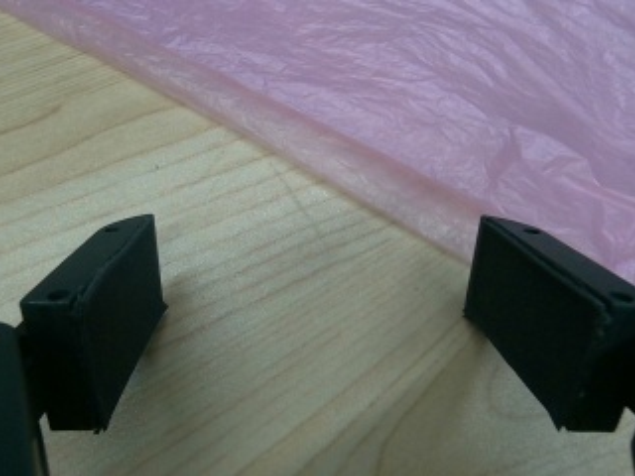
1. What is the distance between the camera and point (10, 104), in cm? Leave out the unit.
12.6
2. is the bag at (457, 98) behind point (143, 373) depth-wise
yes
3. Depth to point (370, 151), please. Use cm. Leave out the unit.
12.8
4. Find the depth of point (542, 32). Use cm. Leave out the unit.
15.7
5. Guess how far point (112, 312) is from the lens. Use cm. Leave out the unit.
6.8
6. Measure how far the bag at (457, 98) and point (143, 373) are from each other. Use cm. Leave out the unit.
12.1
